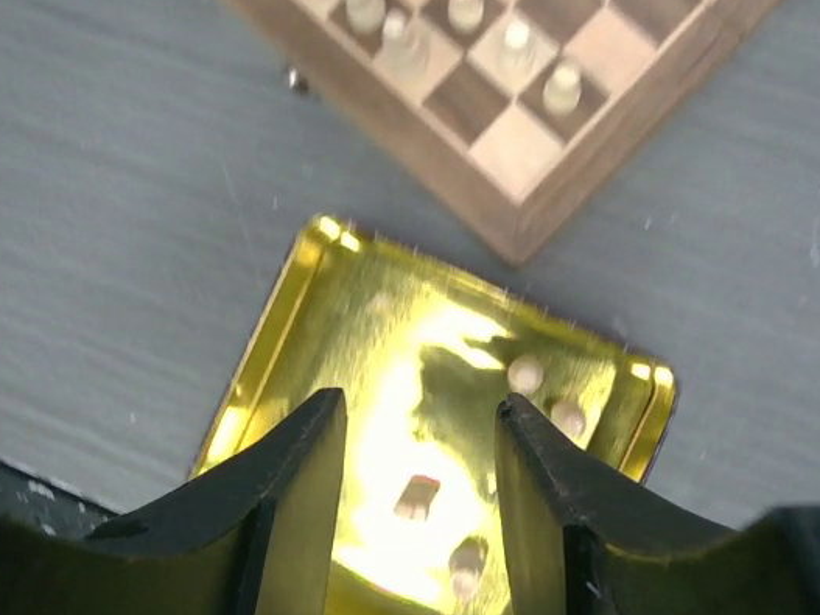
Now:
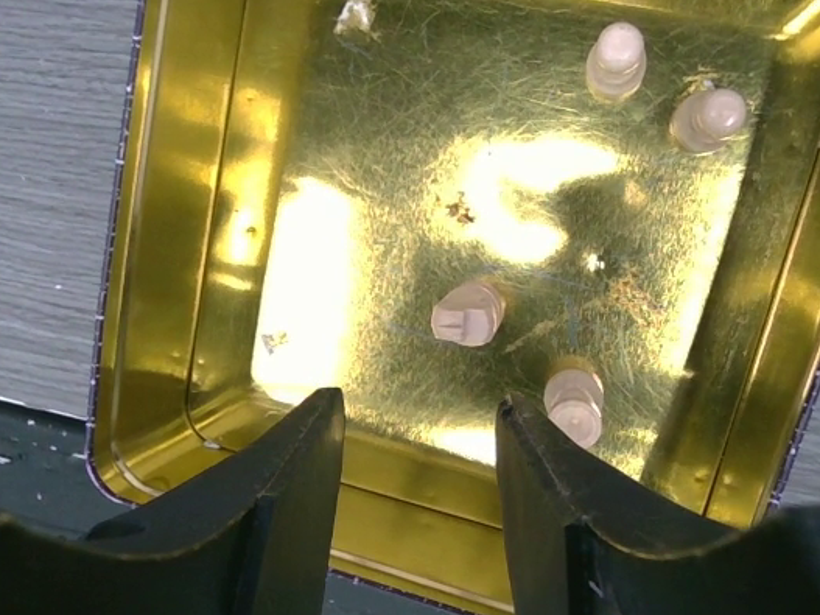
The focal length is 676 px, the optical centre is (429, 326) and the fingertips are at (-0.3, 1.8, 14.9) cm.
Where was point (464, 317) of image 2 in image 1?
[411, 508]
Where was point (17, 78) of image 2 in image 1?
[143, 274]
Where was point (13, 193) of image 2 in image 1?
[118, 347]
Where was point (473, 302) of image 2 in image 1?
[418, 498]
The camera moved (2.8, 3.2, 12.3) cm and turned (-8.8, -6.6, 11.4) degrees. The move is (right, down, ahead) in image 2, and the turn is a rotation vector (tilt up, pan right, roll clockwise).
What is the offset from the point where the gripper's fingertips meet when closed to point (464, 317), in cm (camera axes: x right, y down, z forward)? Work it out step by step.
Match in image 1: (411, 508)
Lens distortion: small
With the camera's turn undone = (411, 508) rotated by (8.8, 6.6, -11.4) degrees = (514, 394)
Disparity in y = 394 - 317 = 77 px
Pixels from centre = 394 - 326 = 68 px
Depth = (focal length · move down - pixels from centre · move ahead) / disparity = (676 · 3.2 - 68 · 12.3) / 77 = (2163.2 - 836.4) / 77 = 1326.8 / 77 = 17.2 cm
Right of the camera = (x - centre x) · depth / focal length = (464 - 429) · 17.2 / 676 = 0.9 cm
Down from the camera = (y - centre y) · depth / focal length = (317 - 326) · 17.2 / 676 = -0.2 cm
Offset = (right, down, depth) - fingertips = (0.9, -0.2, 17.2) - (-0.3, 1.8, 14.9) = (1.2, -2.0, 2.3) cm
Would the fingertips close on that exact spot? no
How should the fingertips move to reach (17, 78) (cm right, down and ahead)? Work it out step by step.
Match in image 1: (143, 274)
Lens distortion: small
With the camera's turn undone = (143, 274) rotated by (8.8, 6.6, -11.4) degrees = (212, 222)
Disparity in x = 212 - 17 = 195 px
Pixels from centre = 212 - 429 = -217 px
Depth = (focal length · move right - pixels from centre · move ahead) / disparity = (676 · 2.8 - (-217) · 12.3) / 195 = (1892.8 - (-2669.1)) / 195 = 4561.9 / 195 = 23.4 cm
Right of the camera ≈ -14.4 cm
Down from the camera ≈ -8.7 cm
Offset = (right, down, depth) - fingertips = (-14.4, -8.7, 23.4) - (-0.3, 1.8, 14.9) = (-14.1, -10.5, 8.5) cm
Would the fingertips close on that exact spot? no
